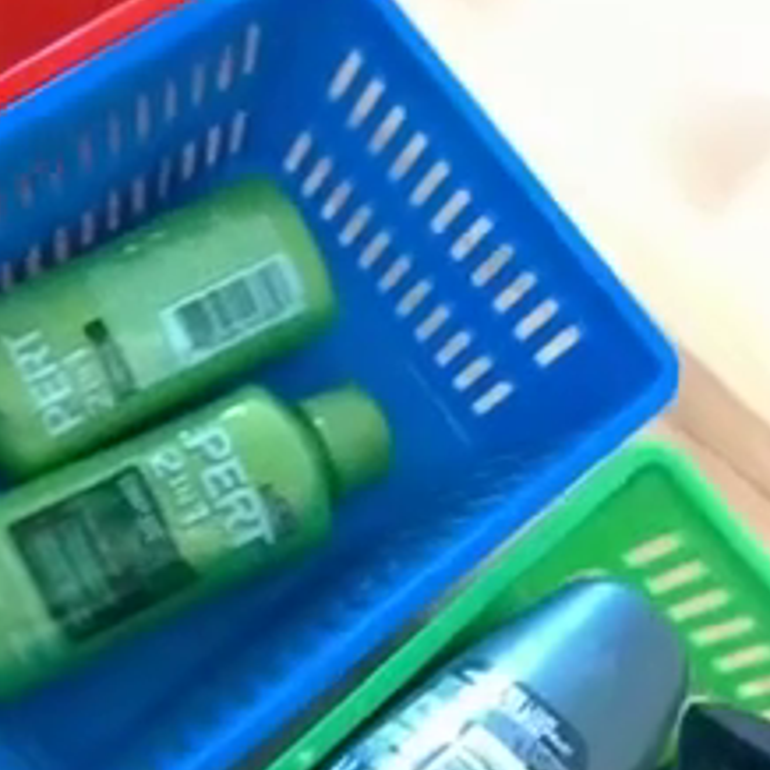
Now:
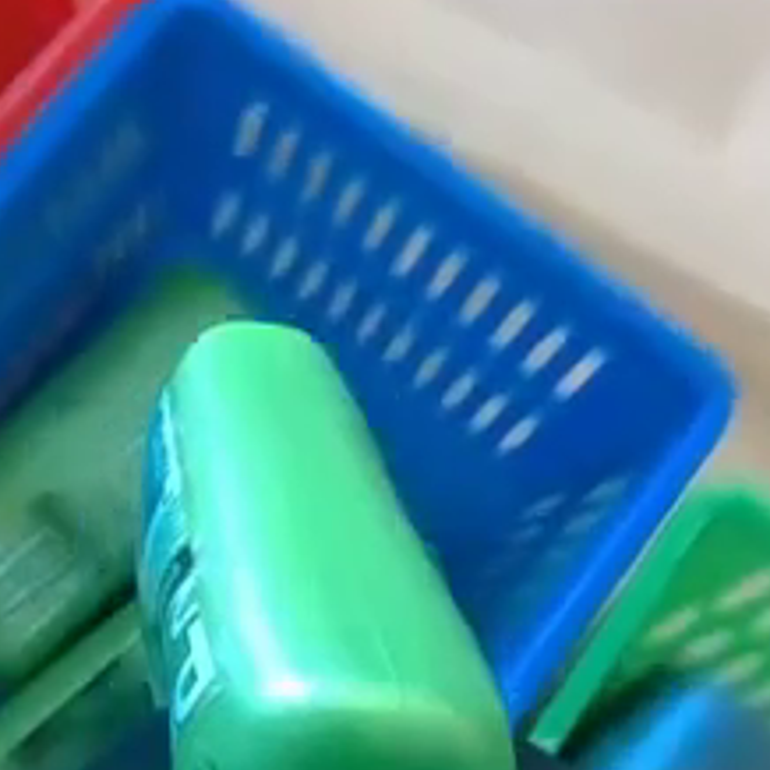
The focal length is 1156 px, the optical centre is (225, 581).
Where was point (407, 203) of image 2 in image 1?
[457, 166]
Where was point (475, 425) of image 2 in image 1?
[459, 382]
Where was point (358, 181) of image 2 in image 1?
[421, 139]
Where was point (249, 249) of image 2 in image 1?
[310, 185]
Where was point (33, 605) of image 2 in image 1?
[64, 409]
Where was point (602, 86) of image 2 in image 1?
[624, 147]
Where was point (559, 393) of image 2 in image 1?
[537, 362]
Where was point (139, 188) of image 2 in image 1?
[237, 100]
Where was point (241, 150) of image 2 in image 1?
[333, 90]
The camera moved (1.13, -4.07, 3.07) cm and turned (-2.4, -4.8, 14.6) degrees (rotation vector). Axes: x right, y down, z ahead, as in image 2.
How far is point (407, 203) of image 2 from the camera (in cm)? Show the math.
Match in image 1: (457, 166)
Lens distortion: small
Corrected for the turn = (457, 166) rotated by (2.4, 4.8, -14.6) degrees = (440, 44)
Shift in y = 44 - 203 = -159 px
Pixels from centre = 44 - 581 = -537 px
Depth = (focal length * move down - pixels from centre * move ahead) / shift = (1156 * (-4.07) - (-537) * 3.07) / (-159) = (-4704.92 - (-1648.59)) / (-159) = -3056.33 / (-159) = 19.2 cm
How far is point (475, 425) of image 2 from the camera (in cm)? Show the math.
Match in image 1: (459, 382)
Lens distortion: small
Corrected for the turn = (459, 382) rotated by (2.4, 4.8, -14.6) degrees = (497, 261)
Shift in y = 261 - 425 = -164 px
Pixels from centre = 261 - 581 = -320 px
Depth = (focal length * move down - pixels from centre * move ahead) / shift = (1156 * (-4.07) - (-320) * 3.07) / (-164) = (-4704.92 - (-982.4)) / (-164) = -3722.52 / (-164) = 22.7 cm
